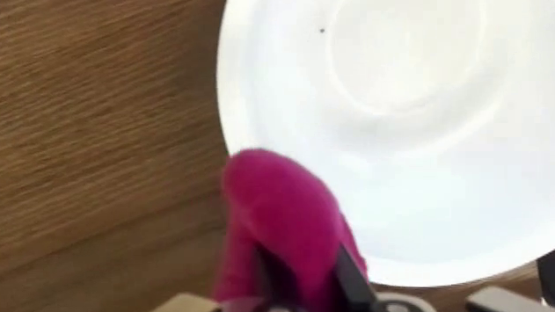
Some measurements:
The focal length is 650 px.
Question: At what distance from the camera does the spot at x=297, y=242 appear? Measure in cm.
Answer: 16.0

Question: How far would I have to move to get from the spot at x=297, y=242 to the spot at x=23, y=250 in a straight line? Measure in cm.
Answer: 23.5

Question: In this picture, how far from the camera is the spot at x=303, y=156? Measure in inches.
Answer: 13.4

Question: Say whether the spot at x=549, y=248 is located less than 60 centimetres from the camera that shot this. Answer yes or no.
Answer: Yes

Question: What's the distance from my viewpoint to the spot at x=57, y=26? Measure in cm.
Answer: 30.9

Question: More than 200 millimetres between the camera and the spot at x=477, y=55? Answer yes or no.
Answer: Yes

